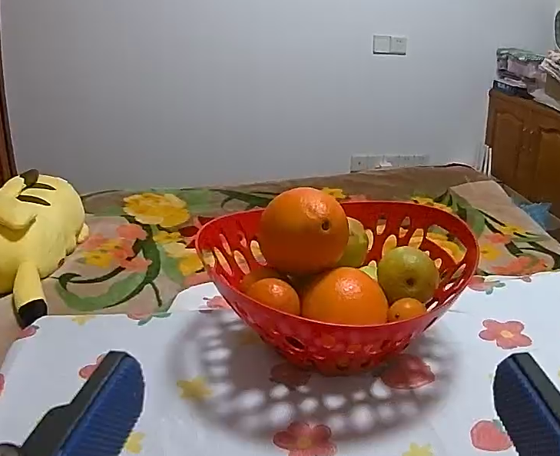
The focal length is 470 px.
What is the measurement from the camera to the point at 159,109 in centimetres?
208.8

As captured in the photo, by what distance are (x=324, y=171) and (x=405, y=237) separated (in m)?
1.897

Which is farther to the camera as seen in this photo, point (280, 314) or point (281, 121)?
point (281, 121)

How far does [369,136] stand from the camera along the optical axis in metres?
2.296

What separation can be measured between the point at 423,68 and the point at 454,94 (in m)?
0.228

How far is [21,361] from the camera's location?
385 millimetres

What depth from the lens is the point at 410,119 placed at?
2282 millimetres

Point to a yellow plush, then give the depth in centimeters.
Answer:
(21, 235), 88.2 centimeters

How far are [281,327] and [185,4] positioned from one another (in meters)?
1.948

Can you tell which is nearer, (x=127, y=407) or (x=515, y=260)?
(x=127, y=407)

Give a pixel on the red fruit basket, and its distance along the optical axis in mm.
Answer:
(405, 331), 315 mm

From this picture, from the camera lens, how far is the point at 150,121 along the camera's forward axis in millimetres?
2109

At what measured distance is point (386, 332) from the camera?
0.307m

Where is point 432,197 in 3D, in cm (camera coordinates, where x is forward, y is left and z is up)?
(145.0, -48.3, 9.8)

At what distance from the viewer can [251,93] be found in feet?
6.971

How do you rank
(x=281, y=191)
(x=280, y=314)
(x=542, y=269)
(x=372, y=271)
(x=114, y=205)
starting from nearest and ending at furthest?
(x=280, y=314) < (x=372, y=271) < (x=542, y=269) < (x=114, y=205) < (x=281, y=191)

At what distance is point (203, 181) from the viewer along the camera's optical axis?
2272 millimetres

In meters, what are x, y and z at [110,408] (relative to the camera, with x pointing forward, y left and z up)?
(0.099, 0.040, -0.041)

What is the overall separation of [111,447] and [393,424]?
28.3cm
